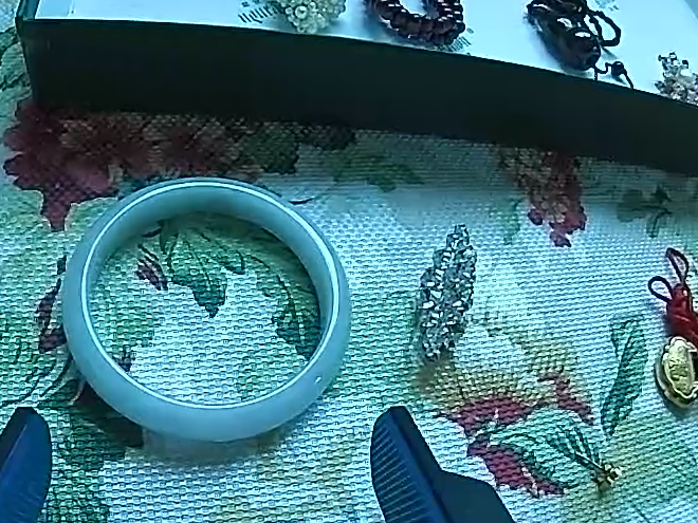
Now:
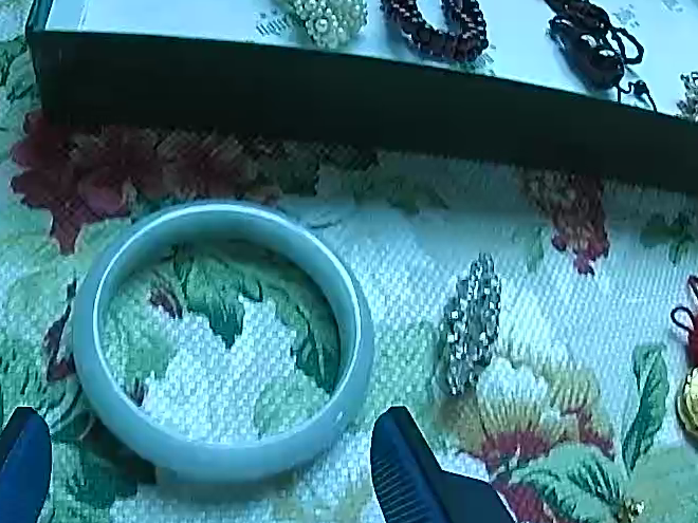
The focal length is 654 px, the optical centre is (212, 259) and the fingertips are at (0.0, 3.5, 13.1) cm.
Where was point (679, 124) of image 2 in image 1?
[657, 102]
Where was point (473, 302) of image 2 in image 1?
[449, 272]
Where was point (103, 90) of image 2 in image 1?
[91, 76]
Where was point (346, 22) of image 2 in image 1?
[325, 9]
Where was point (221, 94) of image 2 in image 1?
[204, 78]
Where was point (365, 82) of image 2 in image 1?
[344, 65]
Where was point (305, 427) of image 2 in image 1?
[285, 390]
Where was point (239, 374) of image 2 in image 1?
[222, 341]
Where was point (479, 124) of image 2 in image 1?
[456, 103]
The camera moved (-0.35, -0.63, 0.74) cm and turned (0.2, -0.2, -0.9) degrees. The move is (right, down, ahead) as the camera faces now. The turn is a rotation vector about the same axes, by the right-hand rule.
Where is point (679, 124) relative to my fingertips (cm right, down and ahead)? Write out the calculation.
Match in image 1: (657, 102)
Lens distortion: too large to triangulate
Estimated depth ≈ 16.5 cm
Right of the camera ≈ 14.8 cm
Down from the camera ≈ -4.3 cm
From the fingertips = (right, down, depth) − fingertips = (14.8, -4.3, 16.5) − (0.0, 3.5, 13.1) = (14.8, -7.8, 3.4) cm
If I closed now, would that point be between the fingertips? no
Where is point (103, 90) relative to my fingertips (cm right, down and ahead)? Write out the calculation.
Match in image 1: (91, 76)
Lens distortion: too large to triangulate
Estimated depth ≈ 17.3 cm
Right of the camera ≈ -3.0 cm
Down from the camera ≈ -4.6 cm
From the fingertips = (right, down, depth) − fingertips = (-3.0, -4.6, 17.3) − (0.0, 3.5, 13.1) = (-3.0, -8.1, 4.2) cm
If I closed now, would that point be between the fingertips? no
